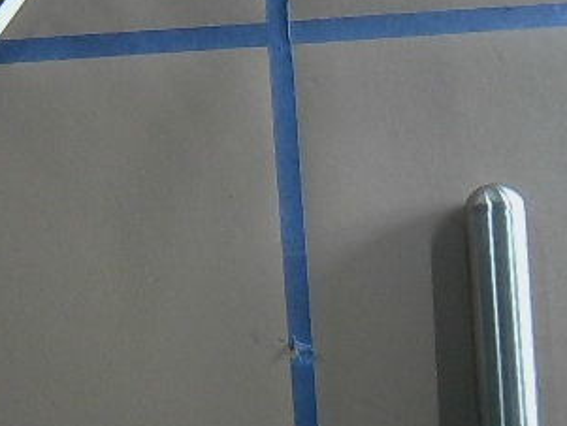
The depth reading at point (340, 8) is 37.8 centimetres.
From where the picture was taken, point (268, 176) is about 37.2 centimetres away.
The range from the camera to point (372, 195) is 37.4 centimetres.
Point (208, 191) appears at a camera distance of 37.0 centimetres.
